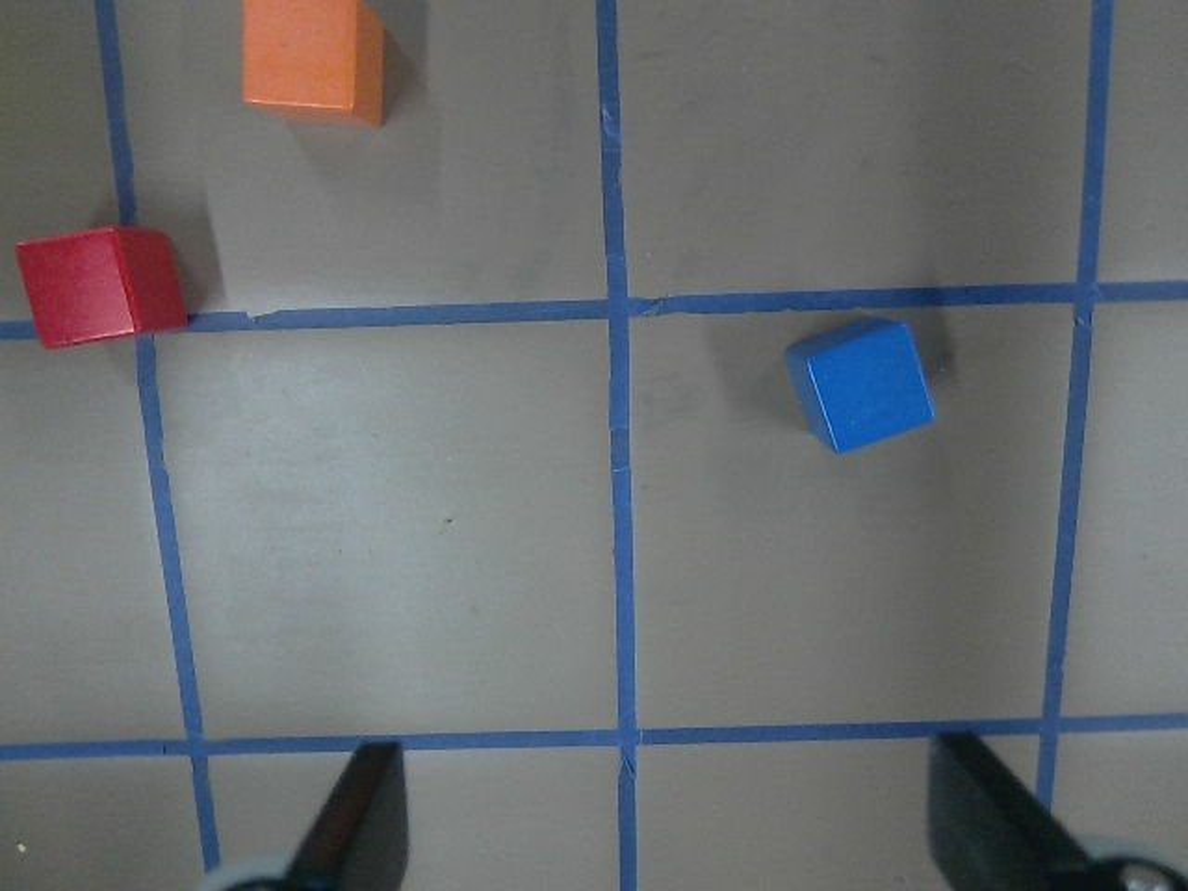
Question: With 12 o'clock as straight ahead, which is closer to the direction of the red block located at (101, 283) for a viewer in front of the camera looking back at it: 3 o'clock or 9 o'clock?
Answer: 3 o'clock

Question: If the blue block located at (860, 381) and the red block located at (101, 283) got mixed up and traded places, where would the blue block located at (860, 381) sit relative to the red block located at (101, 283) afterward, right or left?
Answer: left

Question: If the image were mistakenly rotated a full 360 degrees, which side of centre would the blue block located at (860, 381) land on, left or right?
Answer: right

